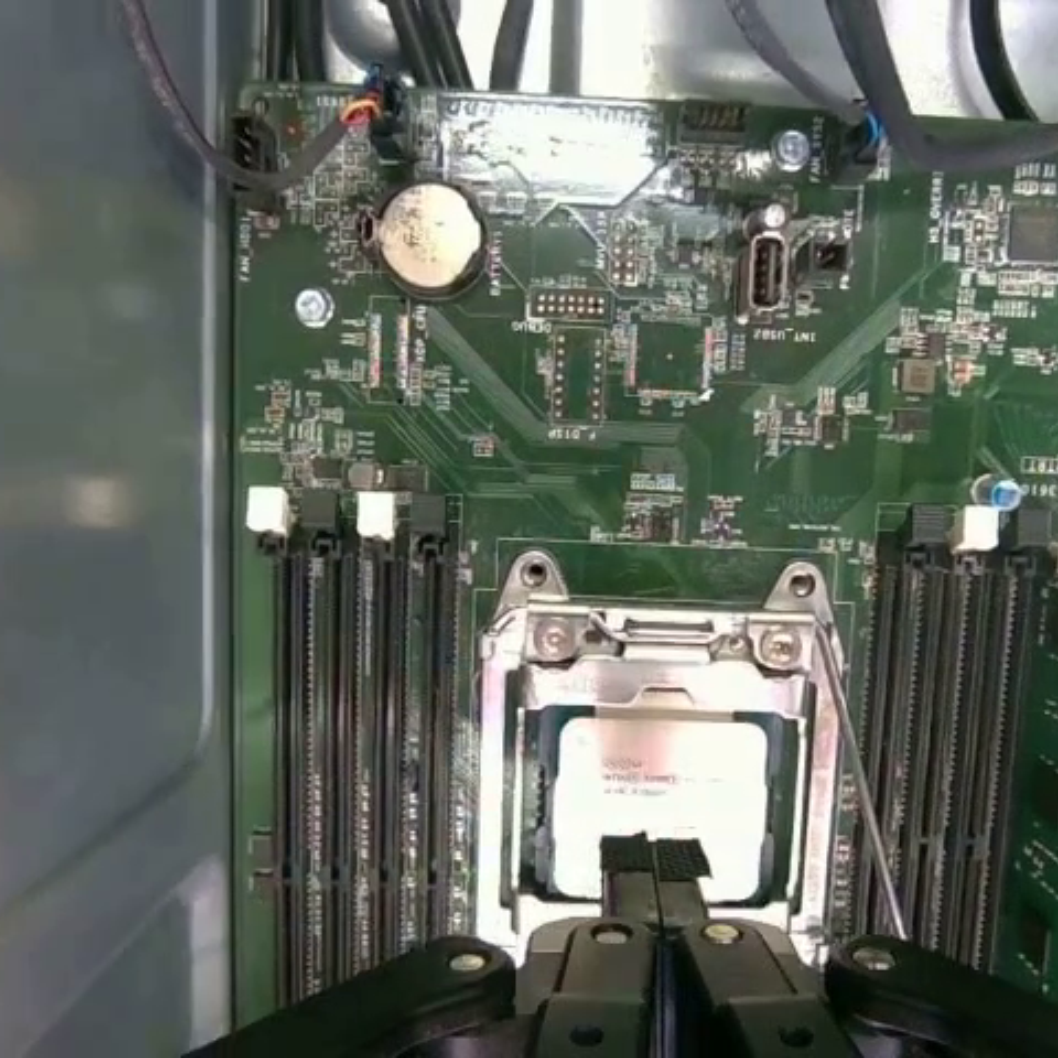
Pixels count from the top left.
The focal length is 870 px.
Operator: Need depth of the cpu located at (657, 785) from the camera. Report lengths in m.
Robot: 0.183 m
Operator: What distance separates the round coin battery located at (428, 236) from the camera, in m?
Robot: 0.172 m
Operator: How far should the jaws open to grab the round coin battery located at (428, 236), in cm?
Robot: 2.2 cm
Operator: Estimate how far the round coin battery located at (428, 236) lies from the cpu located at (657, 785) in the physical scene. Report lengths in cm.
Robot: 12.1 cm
